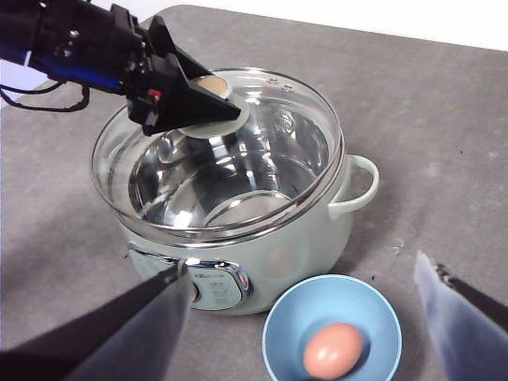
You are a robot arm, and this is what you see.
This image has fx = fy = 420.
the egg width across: 0.059 m.
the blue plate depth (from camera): 0.396 m.
